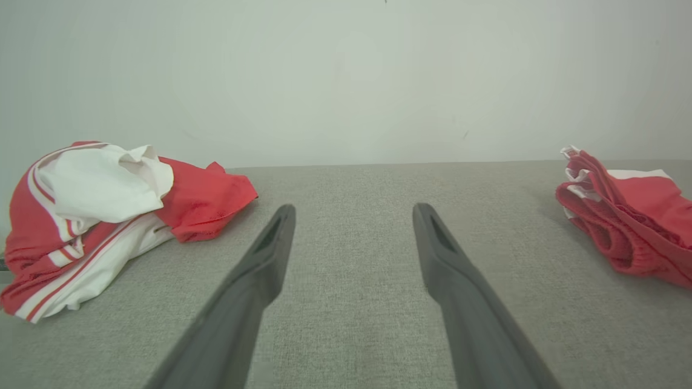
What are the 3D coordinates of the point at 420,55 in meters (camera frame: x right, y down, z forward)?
(0.143, -0.266, 0.566)

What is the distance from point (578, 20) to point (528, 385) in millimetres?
740

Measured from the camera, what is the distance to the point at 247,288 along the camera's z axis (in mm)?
74

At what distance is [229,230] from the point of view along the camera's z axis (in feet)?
1.056

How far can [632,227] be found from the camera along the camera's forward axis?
0.230m

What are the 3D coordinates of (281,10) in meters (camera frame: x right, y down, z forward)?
(-0.115, -0.328, 0.528)

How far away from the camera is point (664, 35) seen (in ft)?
1.813

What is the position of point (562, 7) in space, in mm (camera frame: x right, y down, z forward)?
(405, -352, 533)

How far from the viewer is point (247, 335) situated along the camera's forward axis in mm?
70

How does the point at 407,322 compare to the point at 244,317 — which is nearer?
the point at 244,317

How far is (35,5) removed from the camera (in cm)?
50.5

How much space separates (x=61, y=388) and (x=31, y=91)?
0.674m

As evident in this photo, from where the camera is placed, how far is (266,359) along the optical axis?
0.198m

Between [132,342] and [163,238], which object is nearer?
[132,342]

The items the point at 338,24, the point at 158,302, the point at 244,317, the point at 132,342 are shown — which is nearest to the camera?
the point at 244,317

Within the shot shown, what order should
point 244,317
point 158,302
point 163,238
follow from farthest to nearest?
point 163,238 > point 158,302 > point 244,317

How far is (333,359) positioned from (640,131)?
0.855 meters

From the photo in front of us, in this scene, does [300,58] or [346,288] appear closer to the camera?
[346,288]

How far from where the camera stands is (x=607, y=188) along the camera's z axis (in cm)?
26.0

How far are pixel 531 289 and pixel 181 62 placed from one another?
656 mm

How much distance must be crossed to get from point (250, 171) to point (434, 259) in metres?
0.434

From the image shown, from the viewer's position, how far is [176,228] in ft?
0.959

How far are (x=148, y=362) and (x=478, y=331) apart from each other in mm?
235
